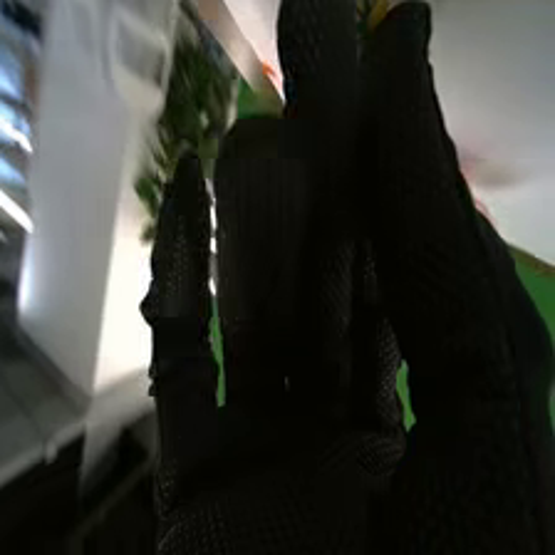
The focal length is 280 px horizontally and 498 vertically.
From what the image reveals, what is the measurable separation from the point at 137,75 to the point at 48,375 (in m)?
2.044

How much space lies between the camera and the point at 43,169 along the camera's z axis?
2.790 meters

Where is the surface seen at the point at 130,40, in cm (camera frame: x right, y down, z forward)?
(-131.4, -115.6, 242.9)

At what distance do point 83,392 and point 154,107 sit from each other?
1.797 meters

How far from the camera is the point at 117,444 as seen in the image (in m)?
3.076

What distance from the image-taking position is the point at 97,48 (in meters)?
2.560

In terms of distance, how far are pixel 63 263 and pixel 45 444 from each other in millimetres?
974

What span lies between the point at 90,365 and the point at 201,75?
1969mm

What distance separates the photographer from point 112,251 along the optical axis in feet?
8.723

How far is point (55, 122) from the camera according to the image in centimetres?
272.0

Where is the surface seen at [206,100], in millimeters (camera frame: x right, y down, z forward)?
(-712, -957, 2711)

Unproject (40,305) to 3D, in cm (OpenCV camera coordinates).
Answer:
(-249.8, 17.9, 289.3)

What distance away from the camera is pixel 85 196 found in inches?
105.94

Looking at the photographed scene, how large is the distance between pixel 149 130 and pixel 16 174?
241.0 centimetres

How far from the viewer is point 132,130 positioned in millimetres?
2576

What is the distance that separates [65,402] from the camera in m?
2.834

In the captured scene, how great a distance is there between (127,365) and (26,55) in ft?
8.884

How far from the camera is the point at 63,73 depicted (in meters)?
2.666
